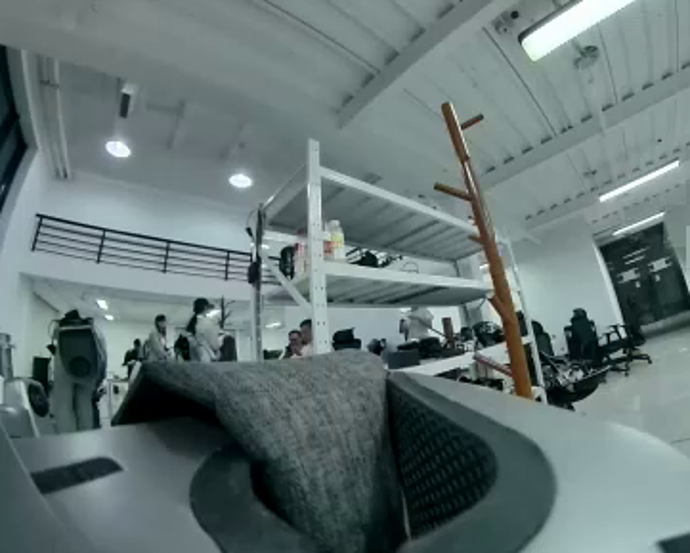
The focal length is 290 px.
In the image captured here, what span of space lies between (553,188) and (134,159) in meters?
6.467

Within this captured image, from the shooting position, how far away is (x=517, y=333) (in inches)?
20.06

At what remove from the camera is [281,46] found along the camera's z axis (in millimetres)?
1466

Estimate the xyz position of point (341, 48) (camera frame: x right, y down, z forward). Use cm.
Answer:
(-5.6, -144.7, 150.3)

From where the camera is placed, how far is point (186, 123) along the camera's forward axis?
324.0cm

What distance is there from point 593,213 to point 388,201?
5.160m

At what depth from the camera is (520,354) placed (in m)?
0.500

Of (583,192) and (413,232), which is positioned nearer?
(413,232)

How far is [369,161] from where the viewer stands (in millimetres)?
2720

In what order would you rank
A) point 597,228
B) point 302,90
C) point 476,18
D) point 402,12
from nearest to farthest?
1. point 476,18
2. point 402,12
3. point 302,90
4. point 597,228

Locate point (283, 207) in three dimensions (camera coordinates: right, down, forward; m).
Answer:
(-0.306, -0.333, 1.386)

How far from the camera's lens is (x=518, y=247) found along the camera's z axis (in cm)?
519.9

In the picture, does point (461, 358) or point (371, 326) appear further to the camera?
point (371, 326)

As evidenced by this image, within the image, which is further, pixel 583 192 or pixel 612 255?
pixel 612 255

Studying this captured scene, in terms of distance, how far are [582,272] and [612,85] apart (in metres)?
3.752

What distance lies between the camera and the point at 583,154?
8.400ft

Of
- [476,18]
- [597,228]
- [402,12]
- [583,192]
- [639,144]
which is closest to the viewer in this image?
[476,18]

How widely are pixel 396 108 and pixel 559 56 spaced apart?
1.379m

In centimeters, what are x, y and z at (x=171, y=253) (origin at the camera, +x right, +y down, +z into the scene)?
(-306.8, -32.2, 475.7)

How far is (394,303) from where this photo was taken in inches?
78.29

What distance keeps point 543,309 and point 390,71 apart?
5232mm

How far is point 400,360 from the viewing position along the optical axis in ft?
4.186

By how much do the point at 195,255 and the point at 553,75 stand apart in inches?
219.28
